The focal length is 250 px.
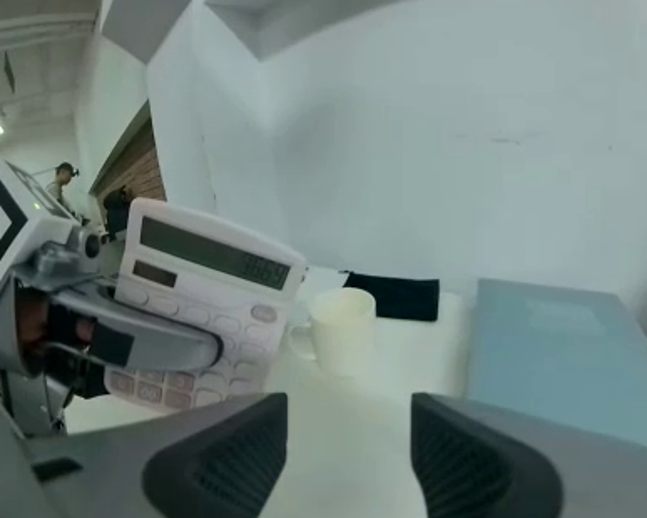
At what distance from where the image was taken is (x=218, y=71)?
0.53 metres

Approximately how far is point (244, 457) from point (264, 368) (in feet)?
0.32

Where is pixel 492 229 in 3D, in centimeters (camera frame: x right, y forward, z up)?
(30.9, 40.5, 5.6)

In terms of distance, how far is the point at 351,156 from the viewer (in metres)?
0.54

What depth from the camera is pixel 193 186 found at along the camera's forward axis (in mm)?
651

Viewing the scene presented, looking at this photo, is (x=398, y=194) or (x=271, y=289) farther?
(x=398, y=194)

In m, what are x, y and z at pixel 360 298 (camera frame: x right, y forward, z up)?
(0.048, 0.324, -0.051)

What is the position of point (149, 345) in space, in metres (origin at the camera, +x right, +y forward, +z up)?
(-0.099, 0.125, -0.047)

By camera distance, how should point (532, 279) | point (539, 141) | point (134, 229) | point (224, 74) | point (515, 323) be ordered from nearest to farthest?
1. point (134, 229)
2. point (515, 323)
3. point (539, 141)
4. point (532, 279)
5. point (224, 74)

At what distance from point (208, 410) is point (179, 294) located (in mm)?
87

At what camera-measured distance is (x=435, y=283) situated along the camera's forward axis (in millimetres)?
486

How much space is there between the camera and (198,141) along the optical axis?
1.844 ft

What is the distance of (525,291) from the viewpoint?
316mm

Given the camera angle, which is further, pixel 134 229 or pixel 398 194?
pixel 398 194

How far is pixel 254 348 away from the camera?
0.16m

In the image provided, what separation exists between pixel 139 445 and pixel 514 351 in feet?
1.01

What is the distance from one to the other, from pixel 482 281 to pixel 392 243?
0.727ft

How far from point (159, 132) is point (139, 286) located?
0.84 meters

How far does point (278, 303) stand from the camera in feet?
0.53

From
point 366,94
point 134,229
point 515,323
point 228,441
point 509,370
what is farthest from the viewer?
point 366,94

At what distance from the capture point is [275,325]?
0.16 metres

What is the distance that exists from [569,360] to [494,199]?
11.81 inches

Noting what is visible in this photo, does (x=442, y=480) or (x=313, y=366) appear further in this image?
(x=313, y=366)
